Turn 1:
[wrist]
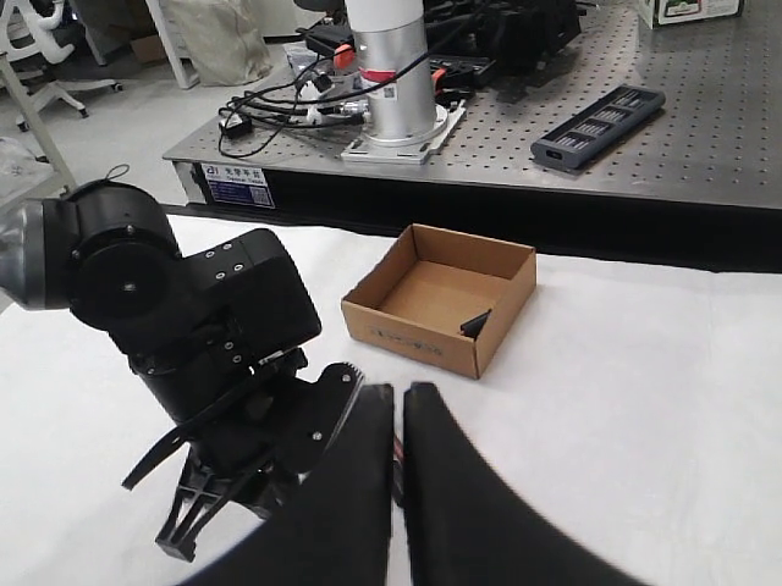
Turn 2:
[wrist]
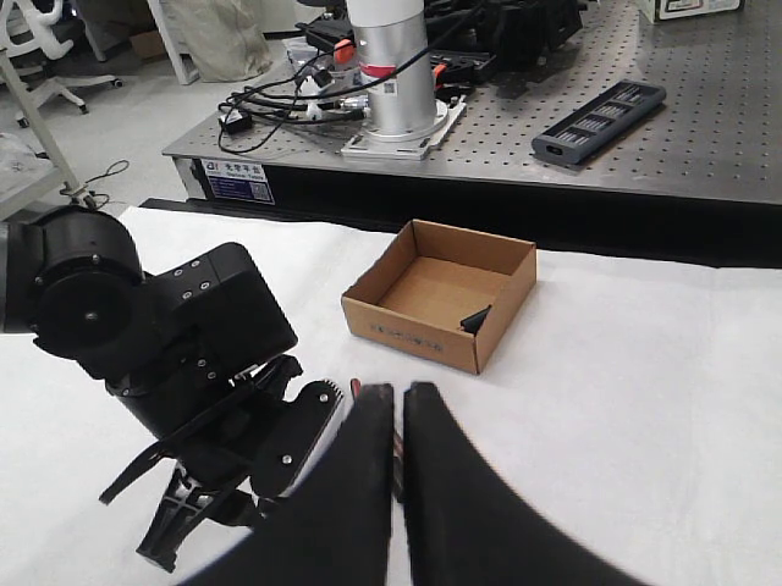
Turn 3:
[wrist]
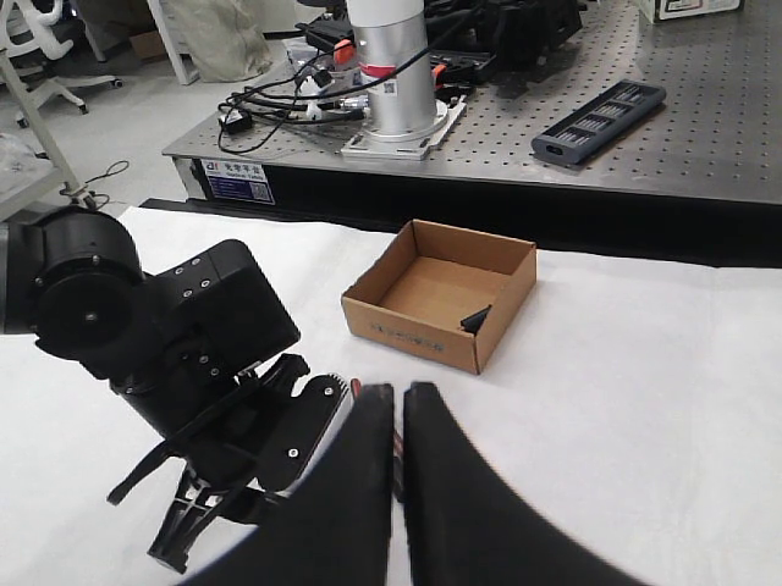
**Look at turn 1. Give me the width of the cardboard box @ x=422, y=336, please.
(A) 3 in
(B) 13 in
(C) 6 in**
C

